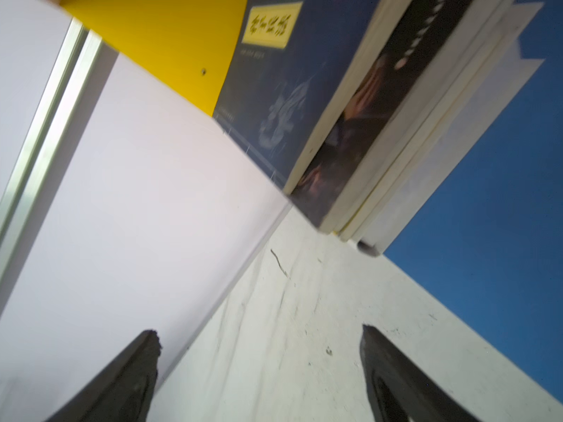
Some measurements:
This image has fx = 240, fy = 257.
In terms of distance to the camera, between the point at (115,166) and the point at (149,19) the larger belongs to the point at (115,166).
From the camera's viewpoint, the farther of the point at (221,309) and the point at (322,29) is the point at (221,309).
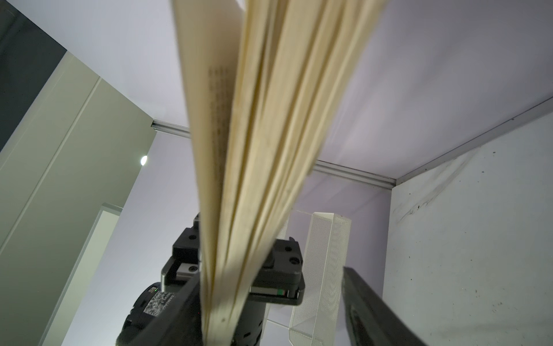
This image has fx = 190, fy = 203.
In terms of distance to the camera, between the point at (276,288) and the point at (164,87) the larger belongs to the point at (164,87).
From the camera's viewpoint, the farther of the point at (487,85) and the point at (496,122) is the point at (496,122).
